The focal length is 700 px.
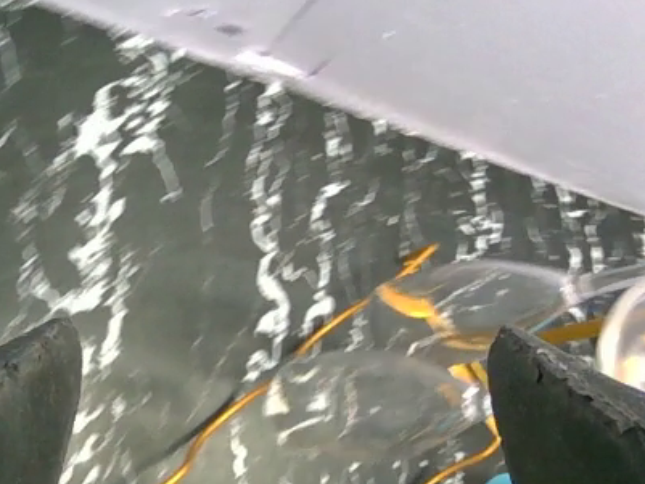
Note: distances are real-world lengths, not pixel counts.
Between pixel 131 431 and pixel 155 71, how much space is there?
26.5 cm

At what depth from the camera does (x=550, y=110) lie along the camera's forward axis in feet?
2.01

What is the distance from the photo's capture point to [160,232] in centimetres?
49.5

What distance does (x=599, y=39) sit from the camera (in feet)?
1.72

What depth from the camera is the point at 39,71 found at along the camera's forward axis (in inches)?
18.83

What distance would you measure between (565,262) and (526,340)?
0.61 m

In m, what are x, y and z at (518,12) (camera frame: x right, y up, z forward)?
(0.140, 0.164, 0.502)

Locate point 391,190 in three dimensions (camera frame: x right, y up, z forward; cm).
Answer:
(6.0, 4.5, 61.2)

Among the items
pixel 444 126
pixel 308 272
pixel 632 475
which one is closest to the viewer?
pixel 632 475

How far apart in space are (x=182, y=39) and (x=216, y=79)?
40 mm

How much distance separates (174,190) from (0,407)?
1.346 ft

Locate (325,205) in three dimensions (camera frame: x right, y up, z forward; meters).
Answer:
(0.002, 0.030, 0.573)

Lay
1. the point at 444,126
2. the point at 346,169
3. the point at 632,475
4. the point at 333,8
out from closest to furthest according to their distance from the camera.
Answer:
the point at 632,475
the point at 333,8
the point at 346,169
the point at 444,126

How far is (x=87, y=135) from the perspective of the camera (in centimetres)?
48.5

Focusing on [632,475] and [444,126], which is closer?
[632,475]

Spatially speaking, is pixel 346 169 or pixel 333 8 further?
pixel 346 169

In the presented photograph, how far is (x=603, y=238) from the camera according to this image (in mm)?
742

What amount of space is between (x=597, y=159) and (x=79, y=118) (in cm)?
48.2

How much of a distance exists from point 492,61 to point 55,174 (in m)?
0.34

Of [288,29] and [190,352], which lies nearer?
[190,352]

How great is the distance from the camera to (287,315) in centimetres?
52.9

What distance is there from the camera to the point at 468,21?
1.688 feet

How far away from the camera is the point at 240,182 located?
538 mm
